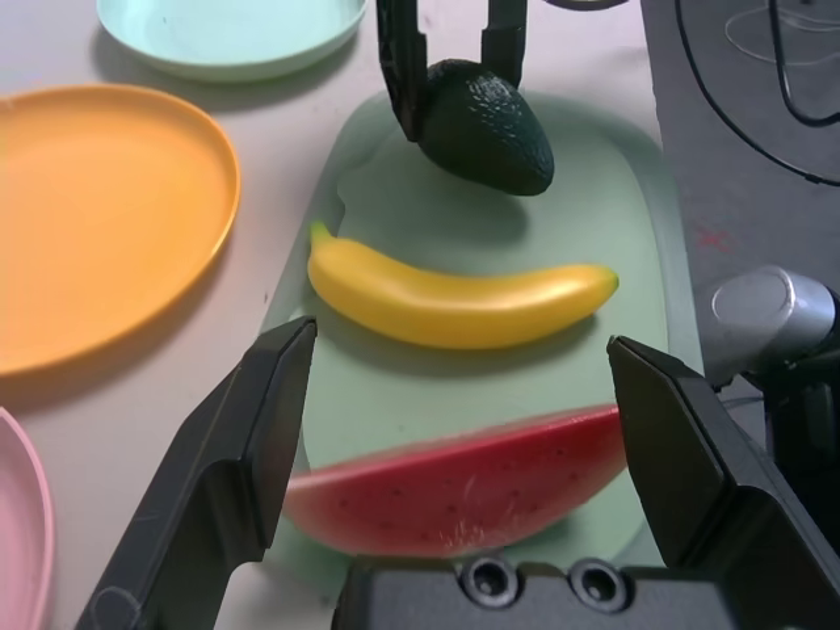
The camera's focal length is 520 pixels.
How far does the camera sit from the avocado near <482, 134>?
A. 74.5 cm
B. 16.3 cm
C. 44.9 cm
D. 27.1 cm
D

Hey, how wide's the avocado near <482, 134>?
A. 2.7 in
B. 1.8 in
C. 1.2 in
A

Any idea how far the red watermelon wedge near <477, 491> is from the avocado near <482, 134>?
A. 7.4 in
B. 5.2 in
A

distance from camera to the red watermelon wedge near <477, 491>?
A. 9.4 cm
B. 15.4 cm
B

